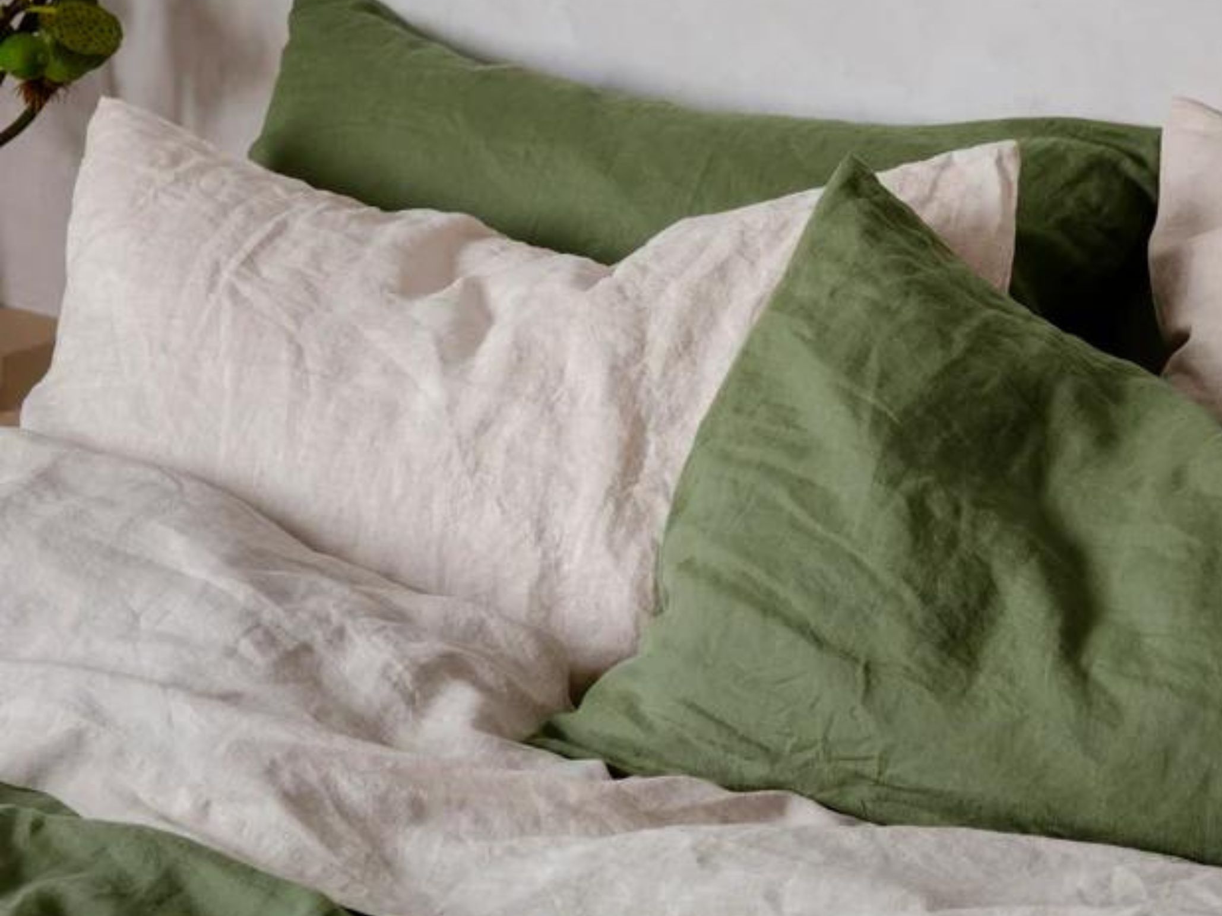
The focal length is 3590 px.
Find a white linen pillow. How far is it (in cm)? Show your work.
Location: (428, 364)
Edges: (65, 343), (1005, 286)
Size in the image = √((1005 - 65)² + (343 - 286)²) = 942 px
Real size ≈ 69.0 cm
Depth = focal length × real size / size in the image = 3590 × 69.0 / 942 = 263.0 cm
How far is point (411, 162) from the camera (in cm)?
297.6
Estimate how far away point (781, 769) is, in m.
2.356
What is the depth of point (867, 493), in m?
2.369
